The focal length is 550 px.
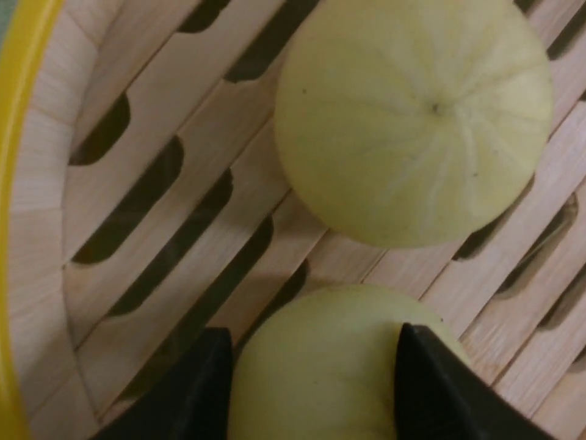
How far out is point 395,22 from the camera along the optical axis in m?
0.101

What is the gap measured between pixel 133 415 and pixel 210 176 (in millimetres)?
59

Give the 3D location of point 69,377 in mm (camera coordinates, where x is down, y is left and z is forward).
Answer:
(33, 47, 116)

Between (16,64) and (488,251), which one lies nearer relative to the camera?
(16,64)

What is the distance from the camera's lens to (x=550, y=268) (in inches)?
5.40

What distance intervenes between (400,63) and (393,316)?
0.167ft

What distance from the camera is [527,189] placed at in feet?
0.445

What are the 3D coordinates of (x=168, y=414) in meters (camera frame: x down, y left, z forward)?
(0.029, 0.018, 0.081)

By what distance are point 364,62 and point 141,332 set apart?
75 millimetres

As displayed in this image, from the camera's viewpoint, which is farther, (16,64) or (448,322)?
(448,322)

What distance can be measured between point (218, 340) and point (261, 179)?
3.8cm

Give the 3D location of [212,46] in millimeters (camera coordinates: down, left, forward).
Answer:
(-38, 18, 122)

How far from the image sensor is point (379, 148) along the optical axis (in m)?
0.101

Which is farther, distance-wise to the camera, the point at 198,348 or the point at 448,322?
the point at 448,322

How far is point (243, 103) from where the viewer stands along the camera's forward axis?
12.5 centimetres

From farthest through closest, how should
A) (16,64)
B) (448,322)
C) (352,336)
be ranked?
(448,322)
(352,336)
(16,64)

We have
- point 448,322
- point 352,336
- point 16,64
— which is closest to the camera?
point 16,64

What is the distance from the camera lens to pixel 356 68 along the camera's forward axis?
10.2cm

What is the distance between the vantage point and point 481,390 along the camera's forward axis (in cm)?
9.0

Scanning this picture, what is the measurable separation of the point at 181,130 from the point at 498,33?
0.068m

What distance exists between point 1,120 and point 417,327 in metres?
0.085

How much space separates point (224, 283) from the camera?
127 mm

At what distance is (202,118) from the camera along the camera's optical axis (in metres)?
0.124
